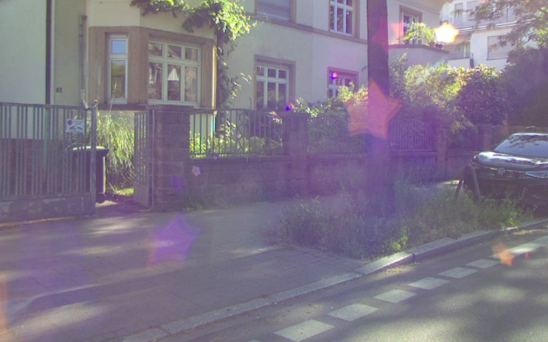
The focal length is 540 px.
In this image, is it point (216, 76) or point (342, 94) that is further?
point (342, 94)

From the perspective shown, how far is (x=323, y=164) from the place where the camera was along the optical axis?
40.4 feet

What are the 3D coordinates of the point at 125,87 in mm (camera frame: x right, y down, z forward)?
(-3705, -1995, 13071)

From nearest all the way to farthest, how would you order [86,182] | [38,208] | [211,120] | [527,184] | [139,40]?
[38,208] < [86,182] < [527,184] < [139,40] < [211,120]

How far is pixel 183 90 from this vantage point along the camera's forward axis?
46.7ft

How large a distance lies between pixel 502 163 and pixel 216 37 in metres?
8.52

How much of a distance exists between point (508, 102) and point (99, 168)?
65.3 feet

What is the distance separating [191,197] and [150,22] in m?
5.61

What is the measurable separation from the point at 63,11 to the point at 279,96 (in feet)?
28.3

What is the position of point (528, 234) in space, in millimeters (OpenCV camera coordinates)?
(4023, 953, 8964)

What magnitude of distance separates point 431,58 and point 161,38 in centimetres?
1422

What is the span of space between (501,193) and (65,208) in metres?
8.56

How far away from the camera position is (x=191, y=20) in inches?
547

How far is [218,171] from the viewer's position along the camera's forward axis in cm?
1005

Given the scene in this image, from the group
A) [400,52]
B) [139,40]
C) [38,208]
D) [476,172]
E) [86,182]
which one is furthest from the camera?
[400,52]

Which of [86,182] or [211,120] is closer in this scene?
[86,182]

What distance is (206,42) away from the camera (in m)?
14.5

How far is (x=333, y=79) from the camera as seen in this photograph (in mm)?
21289

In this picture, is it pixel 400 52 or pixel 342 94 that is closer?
pixel 342 94

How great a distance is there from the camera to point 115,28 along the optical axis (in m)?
12.9

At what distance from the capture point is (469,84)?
2470 centimetres

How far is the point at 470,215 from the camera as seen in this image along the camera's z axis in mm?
9496

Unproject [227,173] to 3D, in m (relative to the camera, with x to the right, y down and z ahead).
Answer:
(-0.90, 0.05, 10.20)
